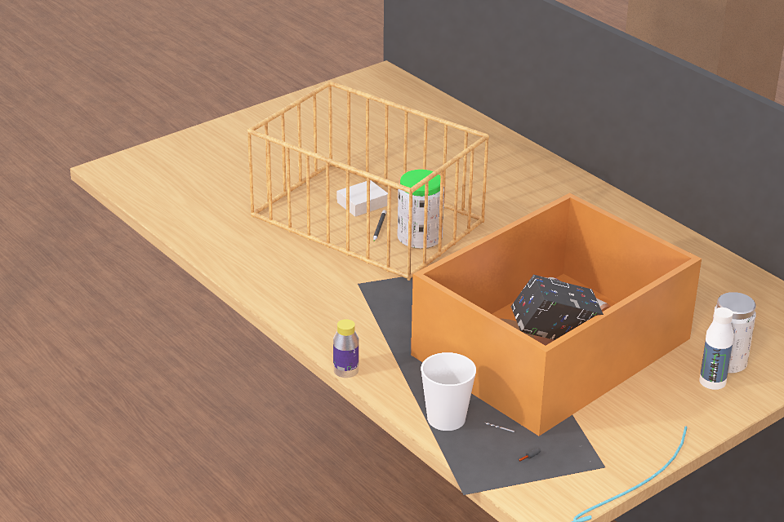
Q1. Give me the depth of the cup at x=447, y=389. Report lengths in m. Leave out the unit.
A1. 2.48

Q2. What distance separates the cup at x=447, y=389 from the box at x=553, y=307 in m? Leave out the unit.
A2. 0.21

Q3. What's the z-distance of the spot at pixel x=734, y=48 from the camera in m? Leave out the unit.
A3. 4.56

Q4. Guess how far the box at x=553, y=307 is from the lens. Report lengths in m. Leave out the unit.
A4. 2.49

Q5. Is the spot at pixel x=368, y=148 farther from the camera than the spot at pixel x=321, y=372, or is it the other way around?
A5. spot at pixel x=368, y=148

Q6. I'd like the distance from the camera to the spot at pixel x=242, y=249. Report lengths in m. Leave out the unit.
A6. 2.99

